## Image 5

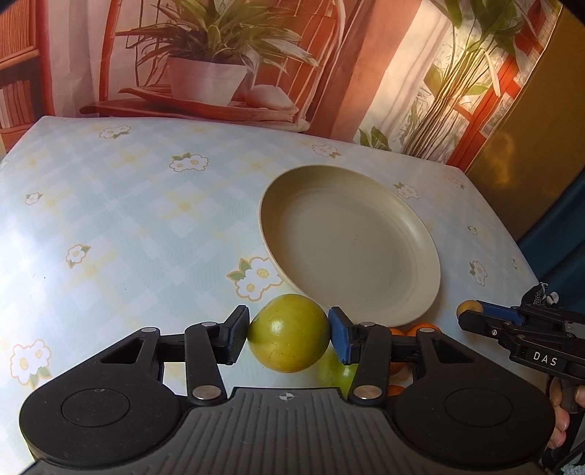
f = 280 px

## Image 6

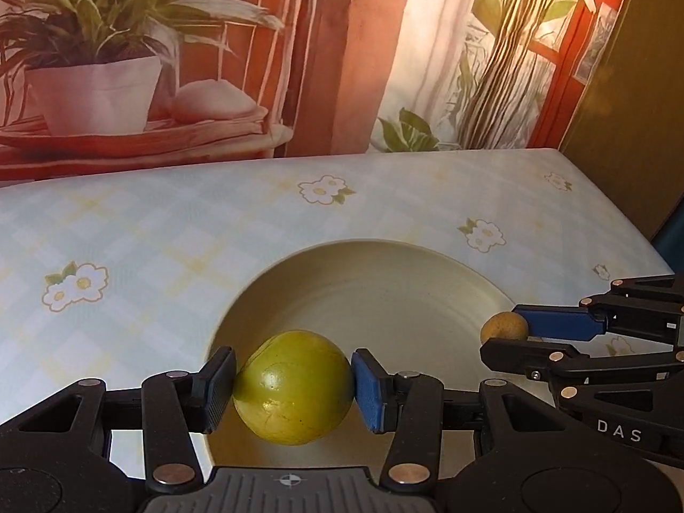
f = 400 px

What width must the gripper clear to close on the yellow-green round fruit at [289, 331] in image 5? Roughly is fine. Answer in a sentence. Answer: The true width of the yellow-green round fruit at [289, 331] in image 5 is 4 cm.
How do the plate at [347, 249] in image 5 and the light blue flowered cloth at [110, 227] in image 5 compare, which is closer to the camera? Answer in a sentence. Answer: Of the plate at [347, 249] in image 5 and the light blue flowered cloth at [110, 227] in image 5, the lower depth value goes to the light blue flowered cloth.
